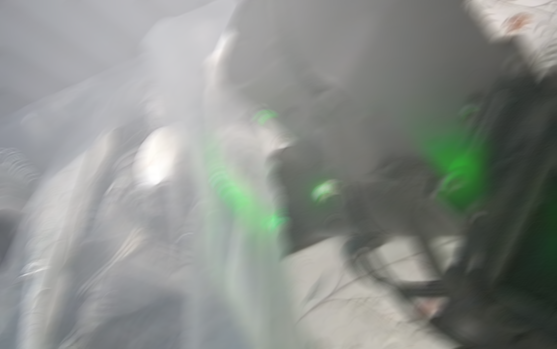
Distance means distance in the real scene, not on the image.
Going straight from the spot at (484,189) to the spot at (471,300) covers 3.2 centimeters.
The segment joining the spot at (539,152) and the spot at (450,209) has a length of 3.3 centimeters.
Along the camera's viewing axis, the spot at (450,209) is 11.2 centimeters out.
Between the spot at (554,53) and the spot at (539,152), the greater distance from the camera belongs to the spot at (554,53).
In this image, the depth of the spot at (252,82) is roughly 10.7 centimeters.
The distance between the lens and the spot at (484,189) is 11.7 centimeters.
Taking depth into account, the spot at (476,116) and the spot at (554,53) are 20.2 centimeters apart.
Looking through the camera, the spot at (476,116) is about 10.8 centimeters away.
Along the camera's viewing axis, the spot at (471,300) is 11.3 centimeters out.
